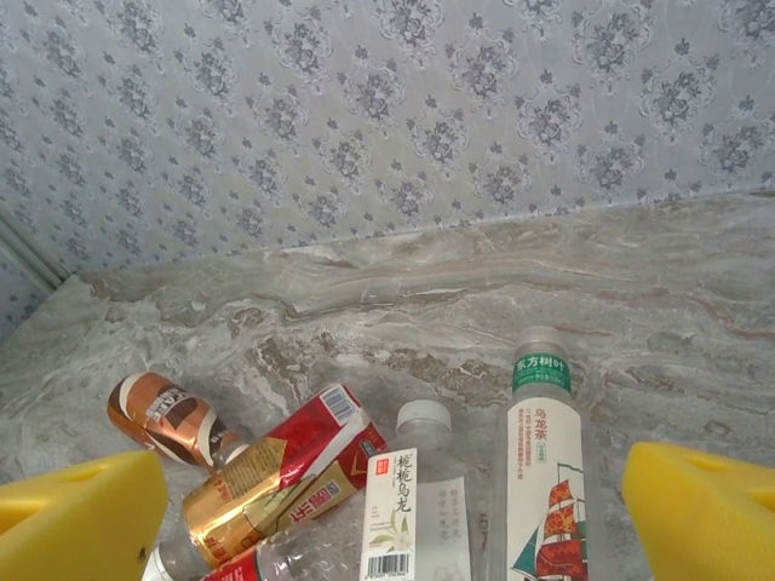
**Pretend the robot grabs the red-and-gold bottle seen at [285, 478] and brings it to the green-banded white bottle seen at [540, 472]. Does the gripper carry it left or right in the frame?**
Right.

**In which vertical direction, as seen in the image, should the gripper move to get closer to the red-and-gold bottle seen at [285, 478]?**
Down.

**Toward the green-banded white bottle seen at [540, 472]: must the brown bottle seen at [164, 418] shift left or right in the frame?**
Right.

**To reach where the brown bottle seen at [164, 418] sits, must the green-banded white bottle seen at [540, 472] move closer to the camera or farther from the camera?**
Farther.

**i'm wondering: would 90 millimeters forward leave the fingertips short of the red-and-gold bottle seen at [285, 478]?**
Yes.

